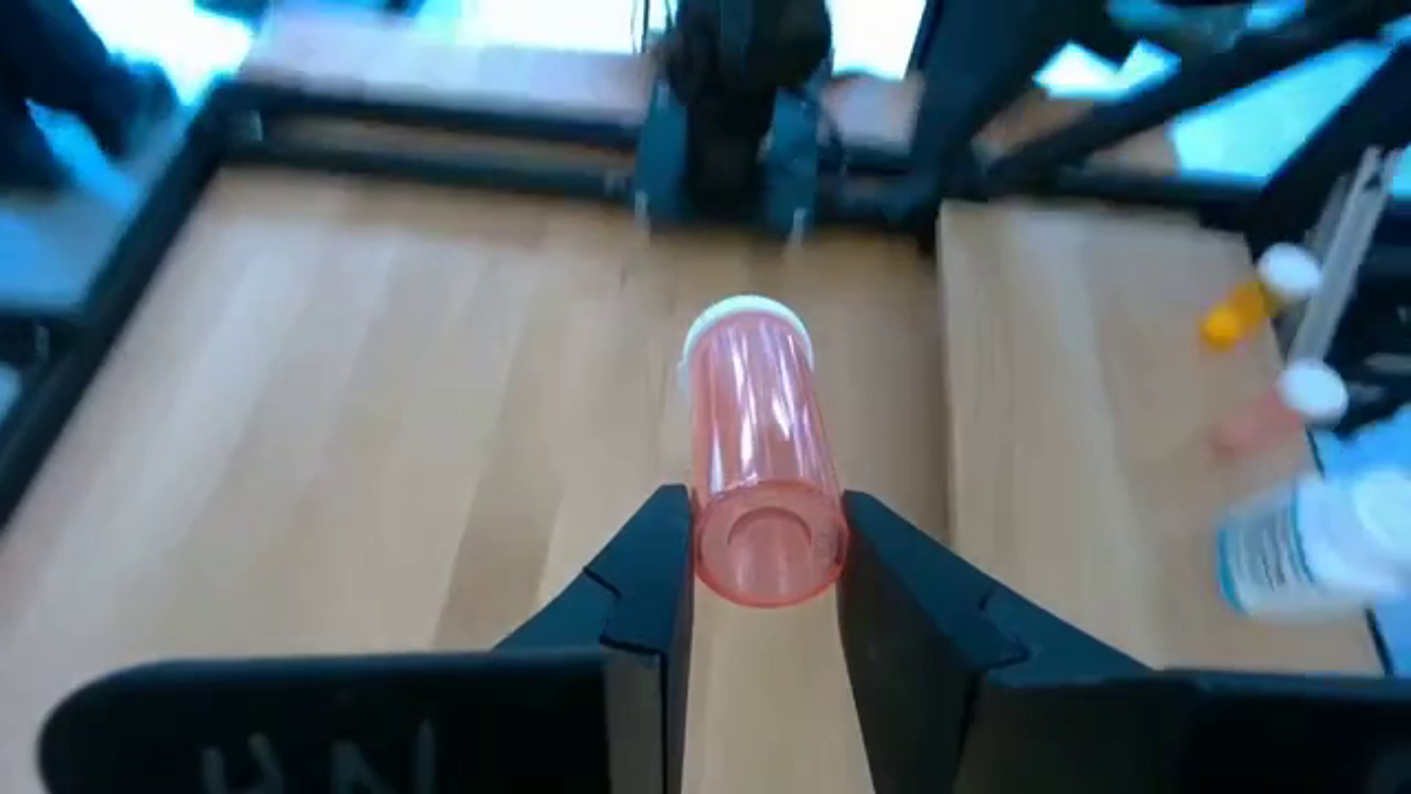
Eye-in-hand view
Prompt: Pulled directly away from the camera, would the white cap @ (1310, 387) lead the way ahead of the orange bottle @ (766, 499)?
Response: yes

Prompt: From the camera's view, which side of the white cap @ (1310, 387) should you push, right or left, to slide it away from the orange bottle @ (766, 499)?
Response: left

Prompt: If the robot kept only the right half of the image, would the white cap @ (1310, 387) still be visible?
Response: yes

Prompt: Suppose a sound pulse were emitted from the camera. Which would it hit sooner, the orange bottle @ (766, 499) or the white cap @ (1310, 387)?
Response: the orange bottle

